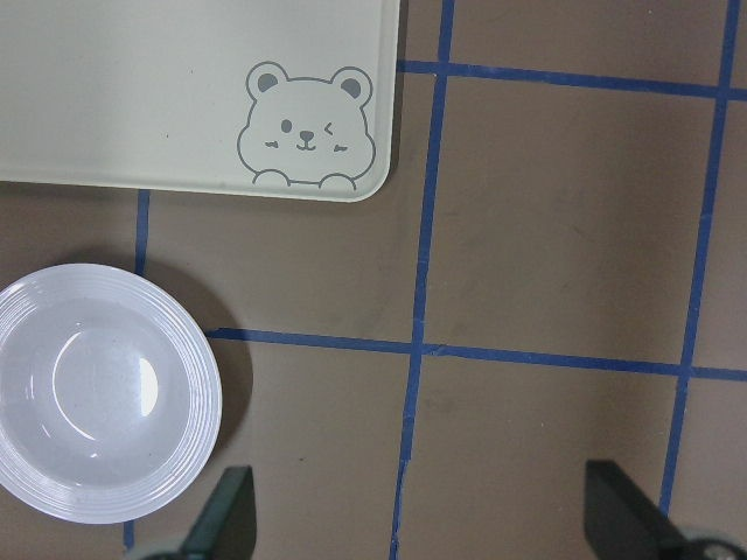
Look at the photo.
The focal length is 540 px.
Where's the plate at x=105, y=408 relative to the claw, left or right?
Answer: Left, that's it.
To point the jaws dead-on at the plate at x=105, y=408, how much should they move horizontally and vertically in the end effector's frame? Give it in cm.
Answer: To line the gripper up with the plate at x=105, y=408 in its own frame, it should move 25.0 cm left and 9.0 cm down.
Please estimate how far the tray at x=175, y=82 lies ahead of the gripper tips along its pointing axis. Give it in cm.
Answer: About 31.1 cm, forward only.
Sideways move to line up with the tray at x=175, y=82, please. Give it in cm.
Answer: 17.9 cm left to line up with the tray at x=175, y=82.
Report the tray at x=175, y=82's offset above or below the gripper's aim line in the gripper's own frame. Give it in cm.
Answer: The up/down offset of the tray at x=175, y=82 from the tool axis, in the gripper frame, is 18.8 cm up.
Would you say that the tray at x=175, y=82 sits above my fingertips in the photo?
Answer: Yes.
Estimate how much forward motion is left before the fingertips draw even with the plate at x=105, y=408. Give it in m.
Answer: Estimated 0.306 m.
